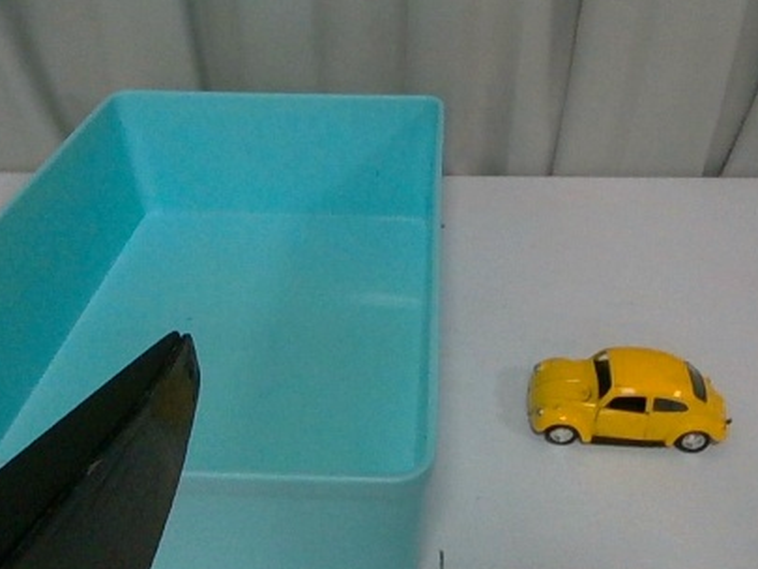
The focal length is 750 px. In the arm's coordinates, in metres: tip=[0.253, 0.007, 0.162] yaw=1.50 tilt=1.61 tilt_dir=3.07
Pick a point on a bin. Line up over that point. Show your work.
Bin: pixel (195, 283)
Spot straight below the gripper: below the picture
Offset right in the picture ≈ -0.155 m
Offset up in the picture ≈ 0.341 m
Picture right, in the arm's axes = (cos(yaw), sin(yaw)) = (cos(1.50), sin(1.50)) = (0.071, 0.997)
Picture up, in the arm's axes = (-sin(yaw), cos(yaw)) = (-0.997, 0.071)
Move = offset right × picture right + offset up × picture up = -0.155 × (0.071, 0.997) + 0.341 × (-0.997, 0.071) = (-0.351, -0.130) m
New position = tip + move = (0.253, 0.007) + (-0.351, -0.130) = (-0.098, -0.123) m
Distance to move = √((-0.351)² + (-0.130)²) = 0.374 m
Lined up before moving (within 0.02 m)? 0.374 ≥ 0.02, so no
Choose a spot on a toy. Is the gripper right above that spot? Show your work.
Toy: pixel (627, 399)
Spot straight below the gripper: below the picture
Offset right in the picture ≈ 0.105 m
Offset up in the picture ≈ 0.207 m
Picture right, in the arm's axes = (cos(yaw), sin(yaw)) = (cos(1.50), sin(1.50)) = (0.071, 0.997)
Picture up, in the arm's axes = (-sin(yaw), cos(yaw)) = (-0.997, 0.071)
Move = offset right × picture right + offset up × picture up = 0.105 × (0.071, 0.997) + 0.207 × (-0.997, 0.071) = (-0.199, 0.119) m
New position = tip + move = (0.253, 0.007) + (-0.199, 0.119) = (0.054, 0.126) m
Distance to move = √((-0.199)² + 0.119²) = 0.232 m
Lined up (within 0.02 m)? 0.232 ≥ 0.02, so no
